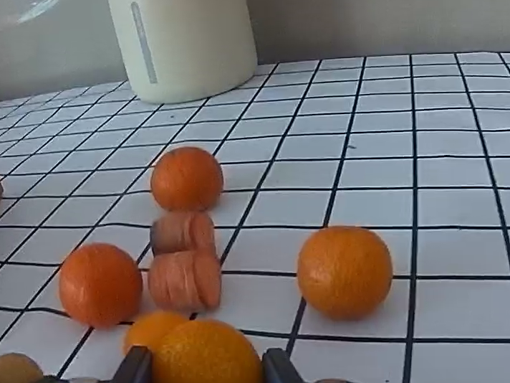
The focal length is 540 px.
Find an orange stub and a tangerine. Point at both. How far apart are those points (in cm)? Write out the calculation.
Orange stub: pixel (183, 279), depth ≈ 22.6 cm
Tangerine: pixel (99, 279), depth ≈ 23.0 cm
Offset across the image ≈ 3.7 cm
Depth offset = 23.0 - 22.6 = 0.4 cm
Distance = sqrt(offset across the image^2 + depth offset^2) = sqrt(3.7^2 + 0.4^2) = 3.7 cm
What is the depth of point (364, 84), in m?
0.448
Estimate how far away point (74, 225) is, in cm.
33.7
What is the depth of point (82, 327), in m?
0.246
